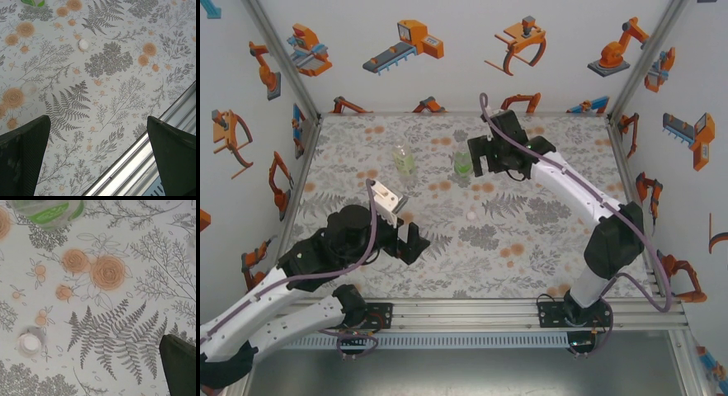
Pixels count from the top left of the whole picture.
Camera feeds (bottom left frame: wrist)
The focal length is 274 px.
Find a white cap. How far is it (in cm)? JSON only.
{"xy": [29, 343], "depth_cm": 33.7}
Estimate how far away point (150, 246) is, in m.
0.313
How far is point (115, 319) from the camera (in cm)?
32.6
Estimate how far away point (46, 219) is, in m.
0.250
